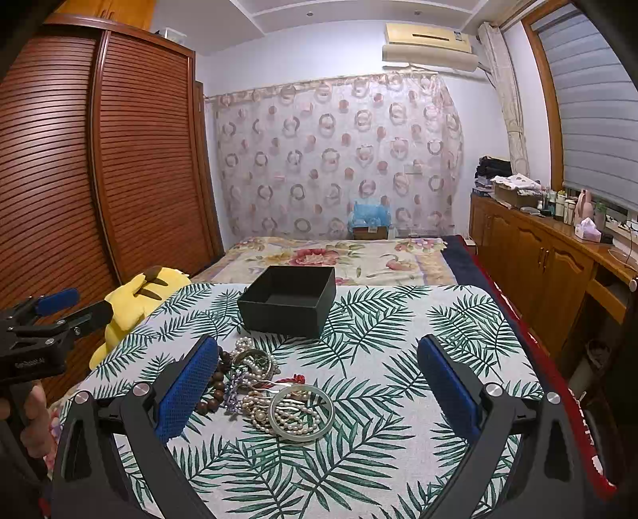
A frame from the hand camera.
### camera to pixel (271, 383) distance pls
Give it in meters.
That's 0.28 metres.

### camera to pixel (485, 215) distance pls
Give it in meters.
That's 1.66 metres.

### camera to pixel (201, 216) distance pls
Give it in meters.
That's 1.36 metres.

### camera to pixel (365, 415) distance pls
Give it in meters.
That's 0.23 metres.

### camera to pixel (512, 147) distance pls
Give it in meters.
That's 1.35 metres.

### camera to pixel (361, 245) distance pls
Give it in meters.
That's 1.47 metres.

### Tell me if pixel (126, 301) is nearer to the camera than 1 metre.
Yes.

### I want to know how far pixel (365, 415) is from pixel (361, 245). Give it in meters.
I get 1.30 metres.

